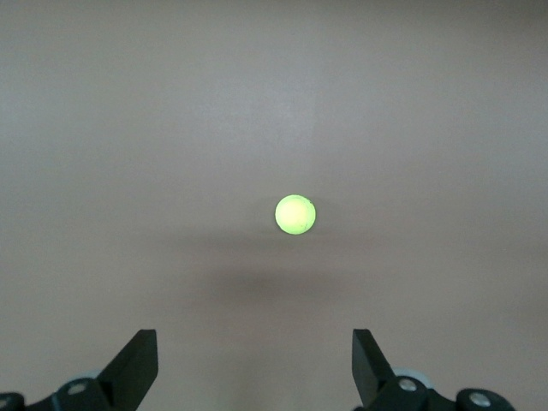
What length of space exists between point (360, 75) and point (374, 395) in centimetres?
52.4

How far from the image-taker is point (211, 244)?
22.92 inches

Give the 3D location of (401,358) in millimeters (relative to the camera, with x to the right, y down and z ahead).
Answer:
(229, 275, 607)

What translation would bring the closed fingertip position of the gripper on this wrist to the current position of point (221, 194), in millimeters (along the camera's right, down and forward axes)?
(-85, -87, 406)

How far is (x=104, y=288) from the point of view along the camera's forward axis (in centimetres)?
59.2

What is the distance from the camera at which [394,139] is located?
55.8 cm

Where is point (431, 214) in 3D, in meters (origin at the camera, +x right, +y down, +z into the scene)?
(0.268, 0.009, 0.575)

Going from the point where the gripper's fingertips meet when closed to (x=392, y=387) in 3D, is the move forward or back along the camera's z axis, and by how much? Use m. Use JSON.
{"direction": "back", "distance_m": 0.060}

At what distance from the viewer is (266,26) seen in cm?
53.2

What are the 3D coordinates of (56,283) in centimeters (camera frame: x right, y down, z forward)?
(-39.5, 13.4, 59.1)

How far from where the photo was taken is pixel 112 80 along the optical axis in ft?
1.78

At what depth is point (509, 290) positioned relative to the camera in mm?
593

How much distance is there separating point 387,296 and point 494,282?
0.19 meters

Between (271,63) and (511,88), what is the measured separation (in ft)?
1.31

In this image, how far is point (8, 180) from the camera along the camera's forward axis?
0.56 m

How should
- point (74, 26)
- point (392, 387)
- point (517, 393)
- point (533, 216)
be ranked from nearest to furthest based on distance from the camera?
point (392, 387)
point (74, 26)
point (533, 216)
point (517, 393)

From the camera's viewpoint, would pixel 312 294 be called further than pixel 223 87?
Yes

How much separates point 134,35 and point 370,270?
0.56m

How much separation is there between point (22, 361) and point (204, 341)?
0.34 metres

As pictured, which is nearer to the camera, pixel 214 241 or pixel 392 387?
pixel 392 387

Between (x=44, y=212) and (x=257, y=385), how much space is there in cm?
49.4

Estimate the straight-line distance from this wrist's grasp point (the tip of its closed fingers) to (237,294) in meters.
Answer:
0.44

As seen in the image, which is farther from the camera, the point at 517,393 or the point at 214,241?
the point at 517,393

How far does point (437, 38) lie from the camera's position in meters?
0.54

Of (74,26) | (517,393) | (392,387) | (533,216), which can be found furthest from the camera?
(517,393)

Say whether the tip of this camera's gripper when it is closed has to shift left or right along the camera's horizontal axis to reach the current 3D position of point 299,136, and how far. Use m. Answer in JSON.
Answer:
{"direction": "right", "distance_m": 0.048}

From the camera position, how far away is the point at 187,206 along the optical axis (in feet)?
1.88
